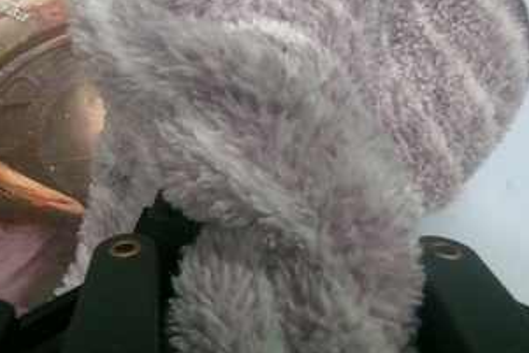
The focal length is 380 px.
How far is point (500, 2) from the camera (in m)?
0.088
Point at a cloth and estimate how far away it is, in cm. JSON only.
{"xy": [313, 86], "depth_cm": 6.7}
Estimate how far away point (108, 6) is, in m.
0.068
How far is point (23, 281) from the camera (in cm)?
10.0
